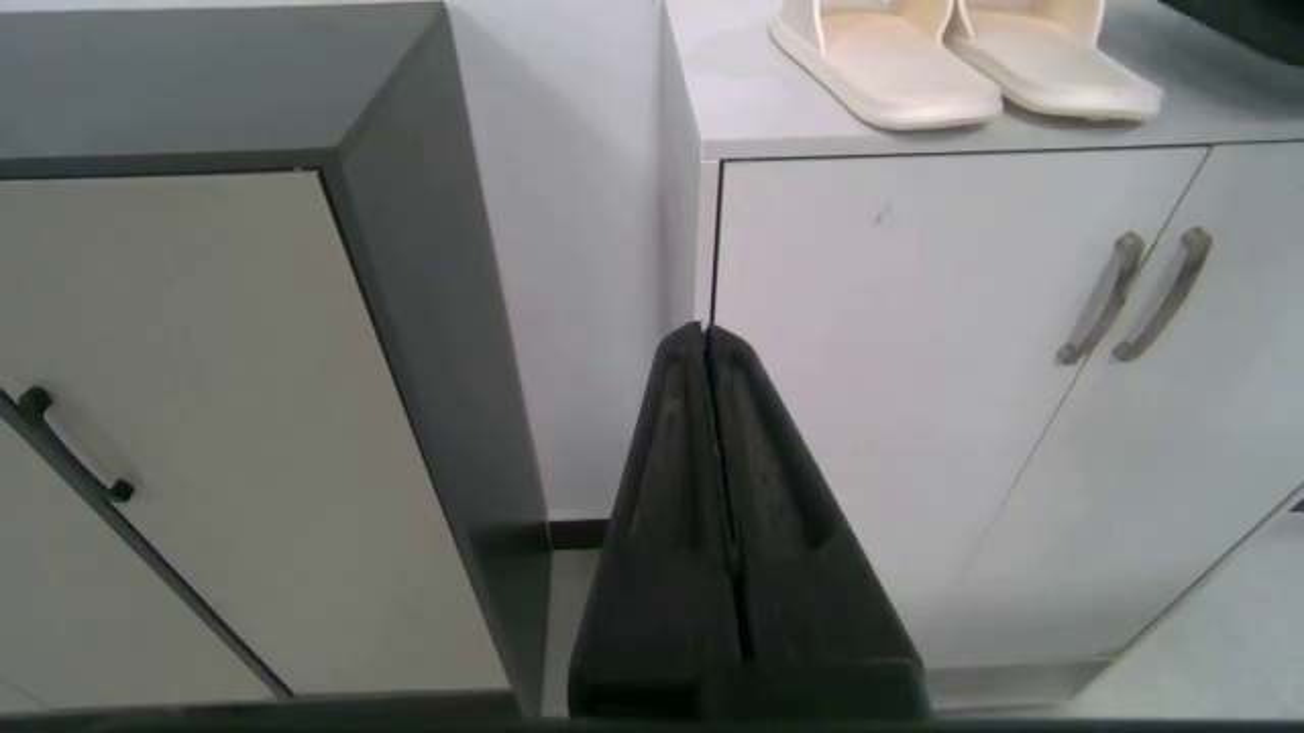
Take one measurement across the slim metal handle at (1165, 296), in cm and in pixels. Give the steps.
Physical size ~ 8.4 cm
Endpoints: (1128, 360), (1204, 233)
Size in the image = sqrt((1204 - 1128)**2 + (360 - 233)**2) = 148 px
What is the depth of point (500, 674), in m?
0.67
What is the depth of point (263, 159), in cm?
31.0
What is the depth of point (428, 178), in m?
0.45
